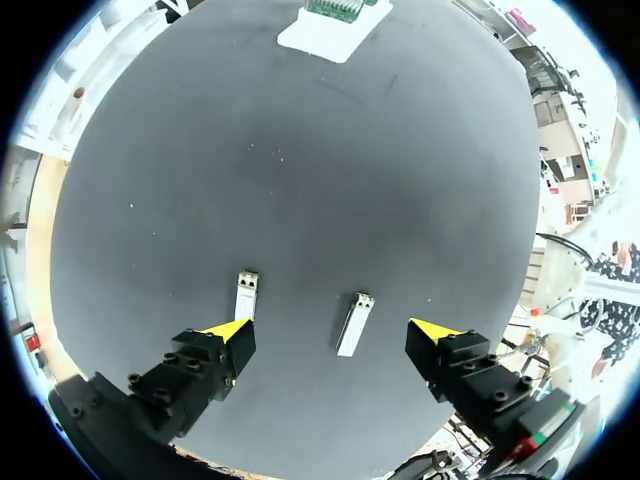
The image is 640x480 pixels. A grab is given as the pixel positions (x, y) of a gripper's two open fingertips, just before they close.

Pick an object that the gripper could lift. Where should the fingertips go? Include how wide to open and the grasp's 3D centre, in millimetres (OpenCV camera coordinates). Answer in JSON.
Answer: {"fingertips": [[332, 321], [371, 328]], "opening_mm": 36, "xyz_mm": [19, 68, 166]}

